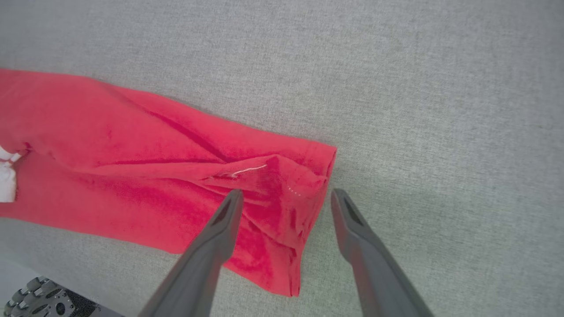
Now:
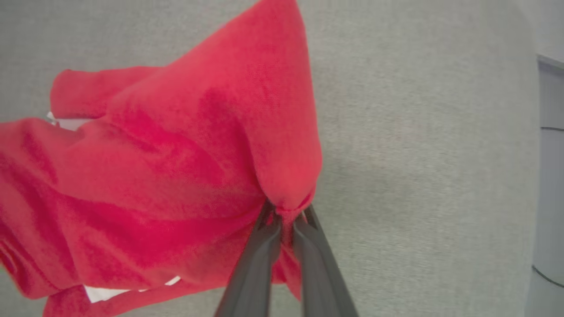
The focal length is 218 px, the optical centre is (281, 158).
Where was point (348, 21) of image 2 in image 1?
out of view
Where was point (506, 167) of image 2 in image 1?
out of view
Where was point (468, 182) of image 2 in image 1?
out of view
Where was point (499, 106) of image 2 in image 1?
out of view
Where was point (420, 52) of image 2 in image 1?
out of view
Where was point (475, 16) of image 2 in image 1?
out of view
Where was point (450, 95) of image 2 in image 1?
out of view
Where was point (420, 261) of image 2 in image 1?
out of view
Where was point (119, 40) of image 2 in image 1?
out of view
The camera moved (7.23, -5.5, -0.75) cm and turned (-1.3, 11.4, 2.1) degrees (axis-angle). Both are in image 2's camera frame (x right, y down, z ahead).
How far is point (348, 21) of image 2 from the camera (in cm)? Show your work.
Same point in image 1: out of view, so can't triangulate
Depth ≈ 21.0 cm
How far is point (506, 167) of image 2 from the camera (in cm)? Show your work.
Same point in image 1: out of view, so can't triangulate
Depth ≈ 19.5 cm
